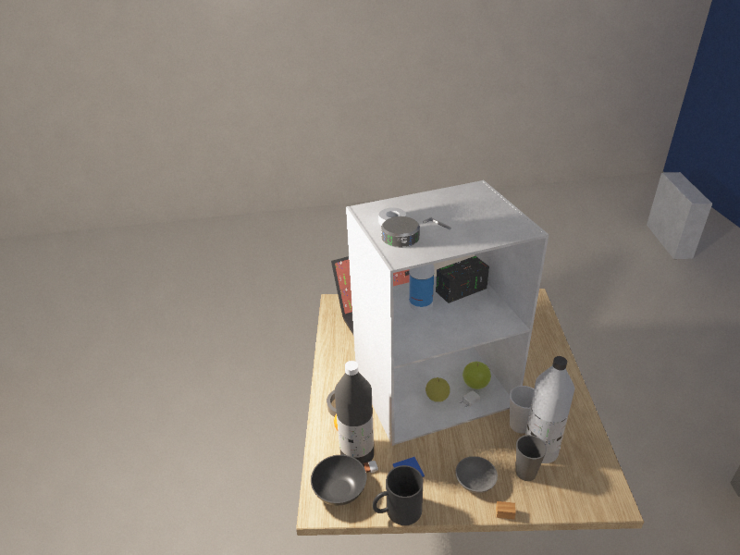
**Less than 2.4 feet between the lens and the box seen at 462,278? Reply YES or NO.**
NO

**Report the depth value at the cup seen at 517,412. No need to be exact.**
about 5 feet

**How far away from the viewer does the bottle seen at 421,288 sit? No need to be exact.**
about 5 feet

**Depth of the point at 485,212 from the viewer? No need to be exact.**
about 4 feet

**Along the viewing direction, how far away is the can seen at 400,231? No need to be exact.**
about 4 feet

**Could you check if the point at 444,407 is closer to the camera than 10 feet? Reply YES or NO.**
YES

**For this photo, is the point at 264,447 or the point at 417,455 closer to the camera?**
the point at 417,455

